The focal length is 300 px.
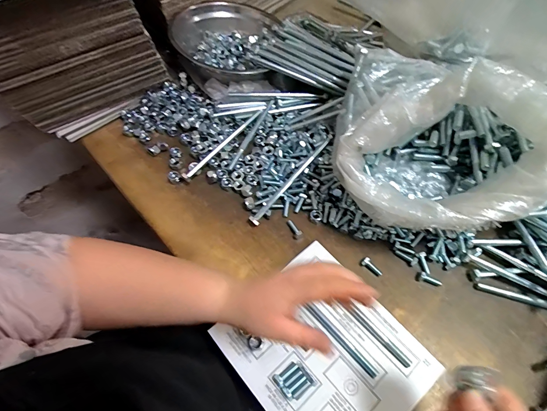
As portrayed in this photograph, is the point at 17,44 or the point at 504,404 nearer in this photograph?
the point at 504,404

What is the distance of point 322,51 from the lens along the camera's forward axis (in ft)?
1.749

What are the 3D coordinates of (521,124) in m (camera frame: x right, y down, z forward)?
(0.265, -0.086, 0.313)

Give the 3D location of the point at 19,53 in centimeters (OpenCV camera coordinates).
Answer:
(-33.0, -19.7, 43.1)

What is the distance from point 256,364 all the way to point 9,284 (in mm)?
253

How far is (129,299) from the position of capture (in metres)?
0.289

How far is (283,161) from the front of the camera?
49.2 centimetres

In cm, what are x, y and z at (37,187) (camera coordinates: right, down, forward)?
(-58.5, -4.2, 80.2)

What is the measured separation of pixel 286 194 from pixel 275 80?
8.76 inches

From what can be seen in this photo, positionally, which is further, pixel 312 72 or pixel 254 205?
pixel 312 72

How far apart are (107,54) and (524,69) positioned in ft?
2.095

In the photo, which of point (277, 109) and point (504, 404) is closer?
point (504, 404)

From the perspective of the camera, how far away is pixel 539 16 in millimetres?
404

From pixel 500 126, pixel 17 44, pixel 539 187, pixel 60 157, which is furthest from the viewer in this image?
pixel 60 157

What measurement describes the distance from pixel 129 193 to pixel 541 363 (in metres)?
0.606

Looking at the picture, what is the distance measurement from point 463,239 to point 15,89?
0.663 metres

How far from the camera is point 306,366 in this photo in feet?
1.153

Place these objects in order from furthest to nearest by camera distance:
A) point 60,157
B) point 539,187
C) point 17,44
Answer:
point 60,157 > point 17,44 > point 539,187

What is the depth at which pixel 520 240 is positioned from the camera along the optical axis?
0.395 m

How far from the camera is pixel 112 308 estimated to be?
11.25 inches

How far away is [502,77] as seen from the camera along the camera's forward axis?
0.306 m

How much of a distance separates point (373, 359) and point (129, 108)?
56.1cm

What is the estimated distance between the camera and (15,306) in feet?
0.693
